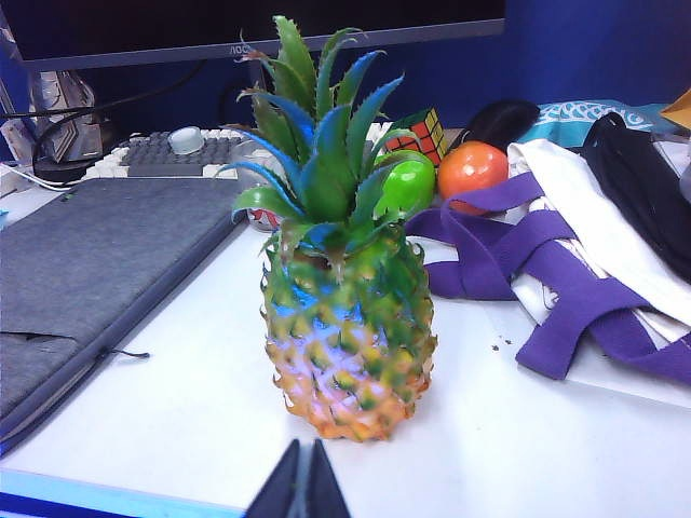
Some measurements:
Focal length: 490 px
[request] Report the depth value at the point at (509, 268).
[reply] The point at (509, 268) sits about 39.2cm away.
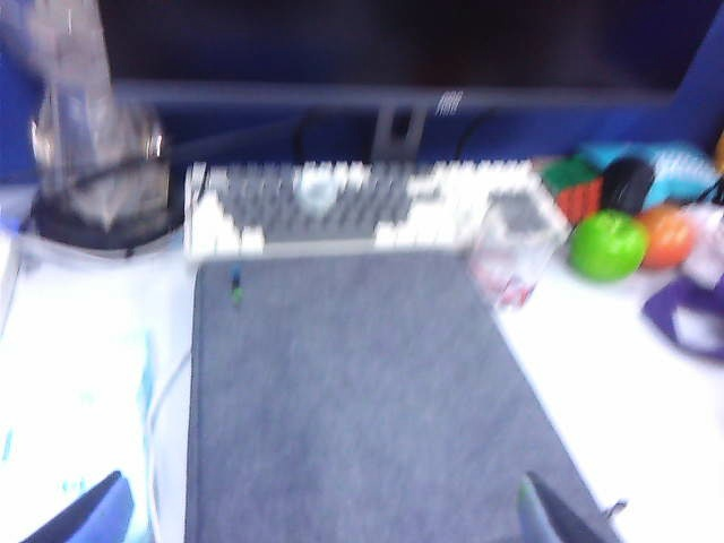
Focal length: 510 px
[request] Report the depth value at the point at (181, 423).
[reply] The point at (181, 423) sits about 38.9cm away.
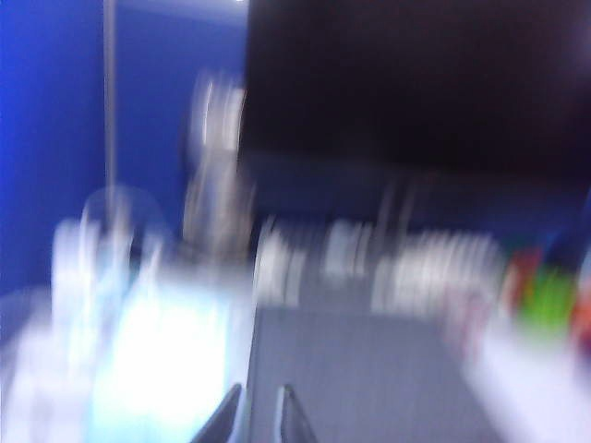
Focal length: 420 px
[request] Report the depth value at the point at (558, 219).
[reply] The point at (558, 219) sits about 74.5cm away.
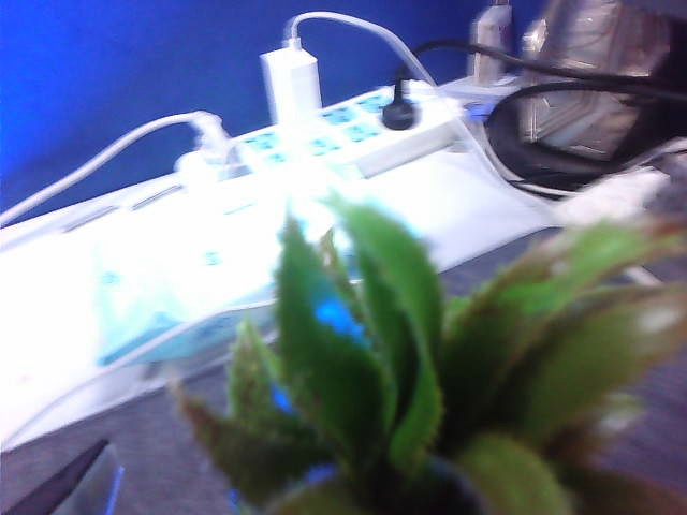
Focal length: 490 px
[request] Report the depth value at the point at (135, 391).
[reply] The point at (135, 391) sits about 31.1cm away.
